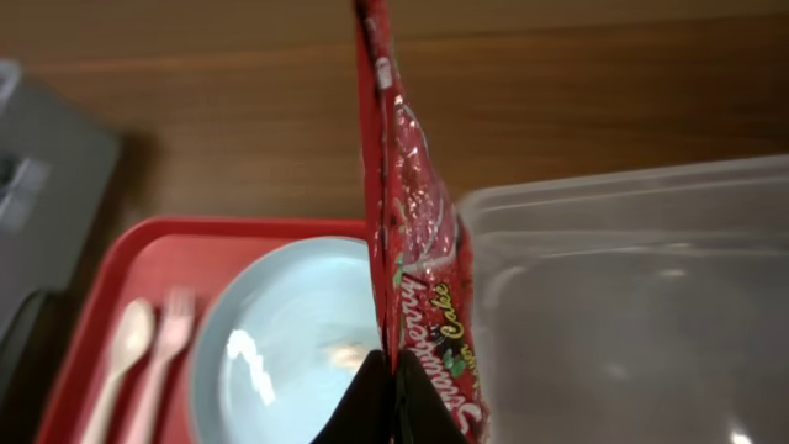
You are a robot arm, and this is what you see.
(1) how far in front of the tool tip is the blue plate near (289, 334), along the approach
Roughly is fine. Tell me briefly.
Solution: Looks like 16 centimetres.
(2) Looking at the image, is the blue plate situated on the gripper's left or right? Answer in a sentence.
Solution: The answer is left.
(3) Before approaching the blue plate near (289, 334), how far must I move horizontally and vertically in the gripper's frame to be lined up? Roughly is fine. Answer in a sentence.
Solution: Shift 7 centimetres to the left and 12 centimetres down.
